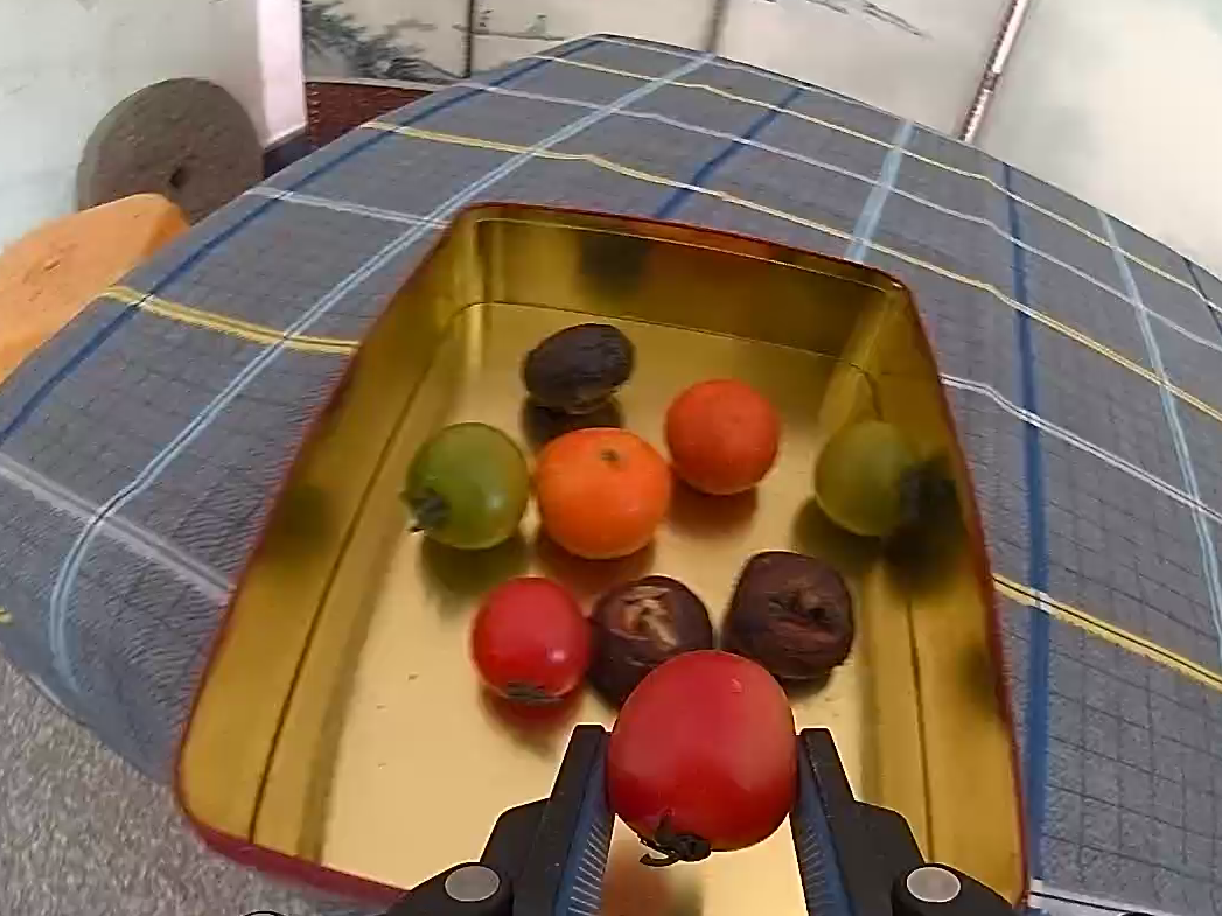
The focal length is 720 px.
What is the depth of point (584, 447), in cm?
19.8
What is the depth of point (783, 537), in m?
0.23
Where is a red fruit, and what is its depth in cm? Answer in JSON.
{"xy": [704, 747], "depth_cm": 10.4}
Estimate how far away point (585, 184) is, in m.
0.36
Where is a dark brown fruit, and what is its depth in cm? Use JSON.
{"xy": [788, 615], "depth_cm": 19.1}
